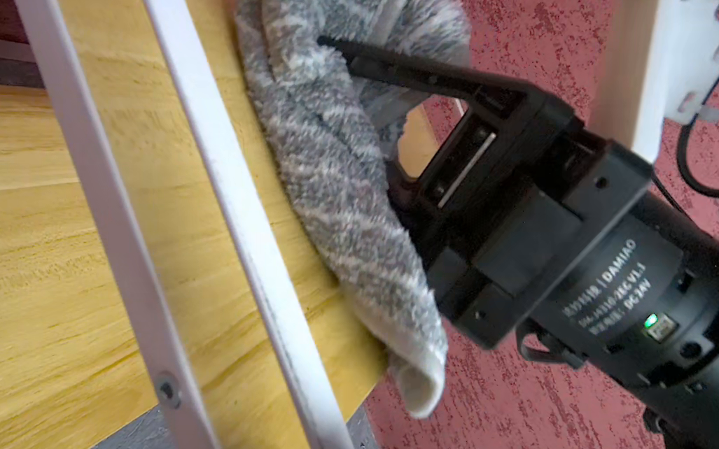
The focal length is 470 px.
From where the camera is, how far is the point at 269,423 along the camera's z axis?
0.368 ft

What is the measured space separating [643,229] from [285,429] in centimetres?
12.1

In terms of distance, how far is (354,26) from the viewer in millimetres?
164

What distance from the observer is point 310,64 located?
0.472ft

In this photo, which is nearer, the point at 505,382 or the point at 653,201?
the point at 653,201

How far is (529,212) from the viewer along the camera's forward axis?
13.2cm

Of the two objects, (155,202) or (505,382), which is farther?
(505,382)

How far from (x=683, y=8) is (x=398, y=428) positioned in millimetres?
800

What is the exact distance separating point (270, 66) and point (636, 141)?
11.0cm

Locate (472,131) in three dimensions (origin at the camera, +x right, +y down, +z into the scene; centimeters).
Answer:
(3.5, -2.8, 15.9)

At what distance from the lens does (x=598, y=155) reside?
128 mm

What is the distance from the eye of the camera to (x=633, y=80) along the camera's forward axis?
5.90 inches

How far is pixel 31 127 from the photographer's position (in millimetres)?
258

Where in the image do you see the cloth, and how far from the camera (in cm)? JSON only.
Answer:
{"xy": [313, 119], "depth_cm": 14.9}

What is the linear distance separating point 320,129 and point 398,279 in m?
0.050

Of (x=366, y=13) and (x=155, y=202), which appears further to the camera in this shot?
(x=366, y=13)

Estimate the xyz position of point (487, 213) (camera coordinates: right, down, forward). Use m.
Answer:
(0.039, -0.003, 0.154)

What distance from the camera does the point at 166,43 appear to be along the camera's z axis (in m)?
0.087
